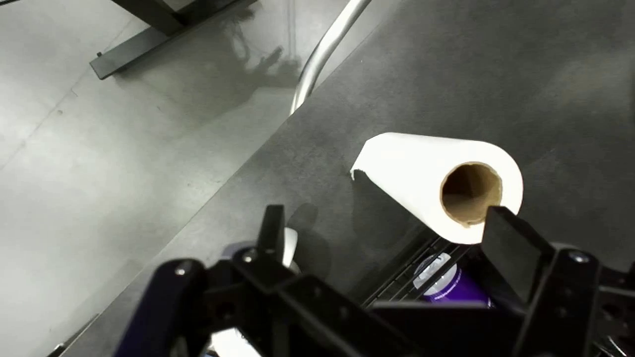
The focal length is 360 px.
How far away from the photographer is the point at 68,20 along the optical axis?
1218mm

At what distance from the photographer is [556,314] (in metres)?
0.084

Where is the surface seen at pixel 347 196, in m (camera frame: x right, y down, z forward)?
(0.036, 0.022, 0.440)

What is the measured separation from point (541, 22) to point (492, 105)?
0.108 metres

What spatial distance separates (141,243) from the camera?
1.339 metres

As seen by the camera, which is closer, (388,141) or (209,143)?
(388,141)

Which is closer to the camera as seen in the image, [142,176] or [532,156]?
[532,156]

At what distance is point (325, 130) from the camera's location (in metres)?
0.426

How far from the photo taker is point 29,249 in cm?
131.7

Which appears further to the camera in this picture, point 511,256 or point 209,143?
point 209,143

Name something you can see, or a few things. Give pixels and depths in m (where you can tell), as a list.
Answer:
- black basket (407, 272): 0.406 m
- white mug (289, 246)
- paper towel (411, 166)
- table (322, 144): 0.429 m

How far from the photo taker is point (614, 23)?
1.409ft

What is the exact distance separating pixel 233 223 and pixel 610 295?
14.85 inches

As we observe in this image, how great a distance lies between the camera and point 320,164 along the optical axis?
0.432 m

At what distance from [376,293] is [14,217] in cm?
145.1

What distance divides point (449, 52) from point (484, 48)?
4.3 cm

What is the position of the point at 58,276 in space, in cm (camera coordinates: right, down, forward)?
(-95.3, 35.9, 133.7)

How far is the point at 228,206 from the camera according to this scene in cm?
43.2
